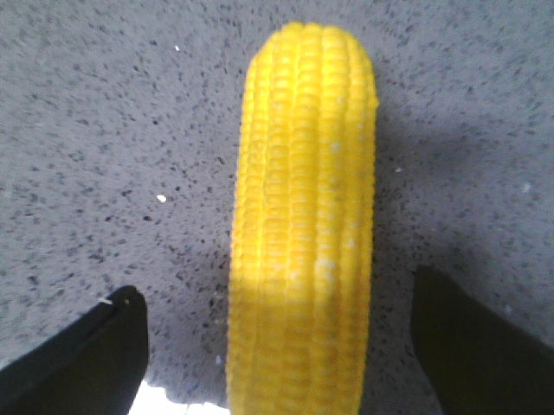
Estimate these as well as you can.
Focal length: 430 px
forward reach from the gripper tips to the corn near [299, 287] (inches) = 0.5
